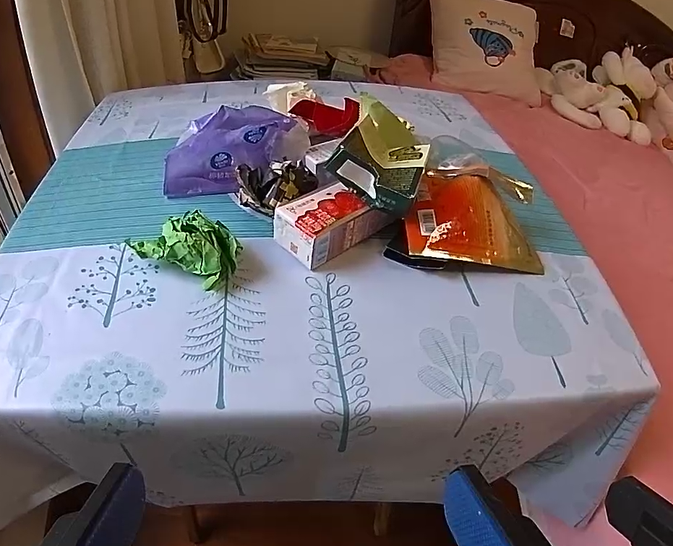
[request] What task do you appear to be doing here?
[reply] I seem to be clearing or sorting discarded packaging.
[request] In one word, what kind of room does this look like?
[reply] Bedroom
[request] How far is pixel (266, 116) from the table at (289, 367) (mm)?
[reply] 295
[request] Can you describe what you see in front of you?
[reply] A pile of crumpled wrappers, bags and small boxes sits on a table covered with a white and teal cloth printed with trees. Beside it is a bed with a pink cover, a cushion and some plush toys. A stack of papers or magazines stands in the background near a curtain.
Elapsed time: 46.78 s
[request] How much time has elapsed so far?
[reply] 46.78 seconds
